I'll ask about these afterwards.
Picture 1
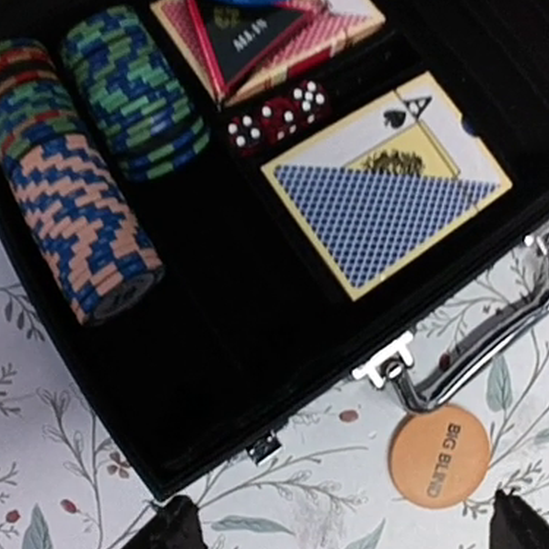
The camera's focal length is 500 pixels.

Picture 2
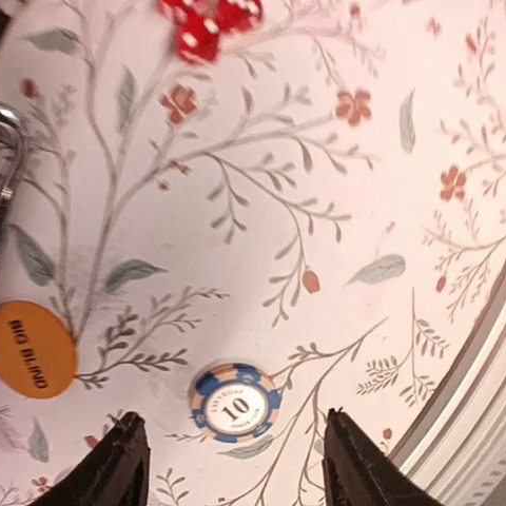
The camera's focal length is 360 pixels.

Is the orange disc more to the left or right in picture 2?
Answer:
left
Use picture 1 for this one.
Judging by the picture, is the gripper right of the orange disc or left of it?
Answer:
left
